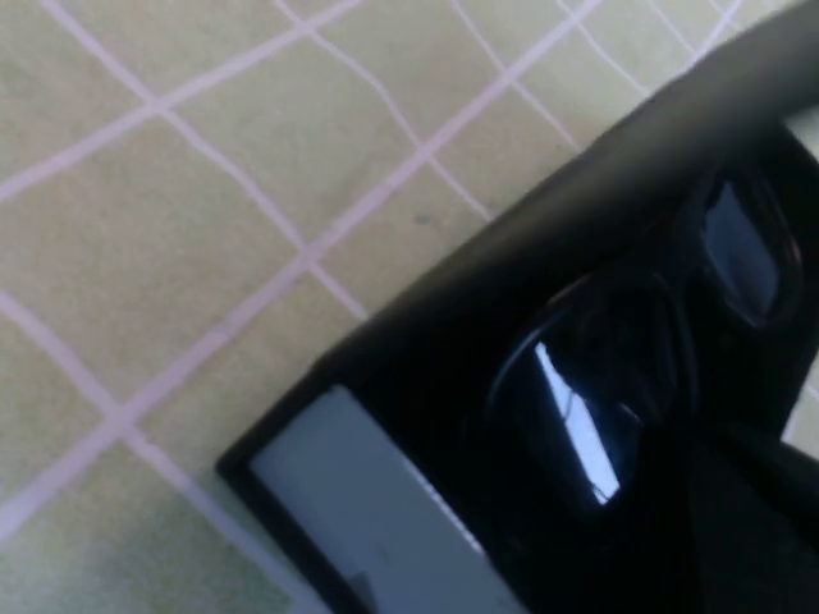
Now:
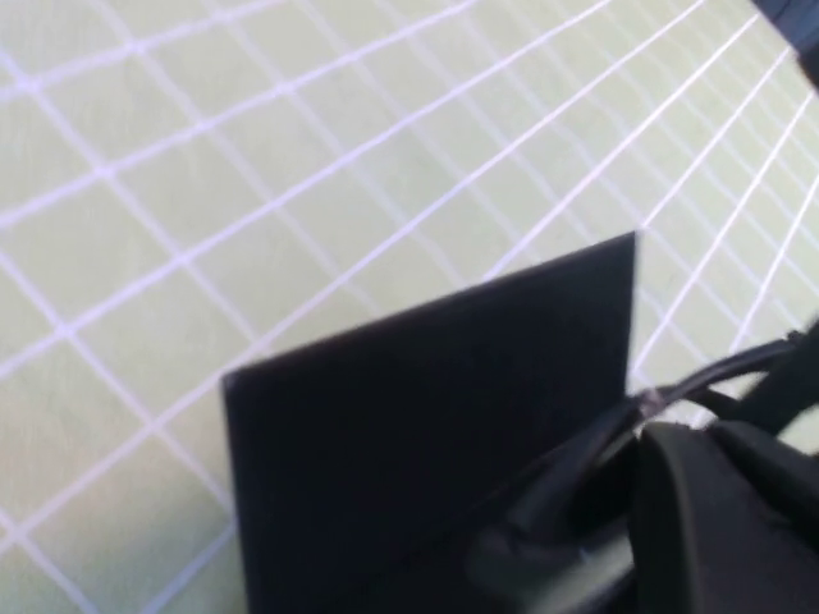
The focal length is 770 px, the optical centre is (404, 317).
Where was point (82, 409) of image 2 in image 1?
[35, 72]
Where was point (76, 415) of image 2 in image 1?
[24, 78]
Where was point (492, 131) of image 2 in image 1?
out of view
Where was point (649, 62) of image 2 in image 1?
out of view
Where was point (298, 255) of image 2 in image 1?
out of view
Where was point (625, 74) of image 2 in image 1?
out of view
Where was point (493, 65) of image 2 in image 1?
out of view
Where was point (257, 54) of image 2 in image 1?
out of view
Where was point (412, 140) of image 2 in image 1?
out of view
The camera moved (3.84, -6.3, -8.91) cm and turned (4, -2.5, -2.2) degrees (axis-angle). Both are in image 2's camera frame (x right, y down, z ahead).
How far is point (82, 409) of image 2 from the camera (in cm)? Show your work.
Same point in image 1: (35, 72)
Lens distortion: small
Corrected for the turn = (35, 72) rotated by (-4, 2.5, 2.2) degrees = (90, 121)
Disparity in y = 121 − 409 = -288 px
Pixels from centre = 121 − 317 = -196 px
Depth = (focal length × move down − pixels from centre × move ahead) ÷ disparity = (770 × (-6.3) − (-196) × (-8.91)) ÷ (-288) = (-4851 − 1746.36) ÷ (-288) = -6597.36 ÷ (-288) = 22.9 cm
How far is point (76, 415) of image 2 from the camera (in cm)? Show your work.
Same point in image 1: (24, 78)
Lens distortion: small
Corrected for the turn = (24, 78) rotated by (-4, 2.5, 2.2) degrees = (80, 127)
Disparity in y = 127 − 415 = -288 px
Pixels from centre = 127 − 317 = -190 px
Depth = (focal length × move down − pixels from centre × move ahead) ÷ disparity = (770 × (-6.3) − (-190) × (-8.91)) ÷ (-288) = (-4851 − 1692.9) ÷ (-288) = -6543.9 ÷ (-288) = 22.7 cm
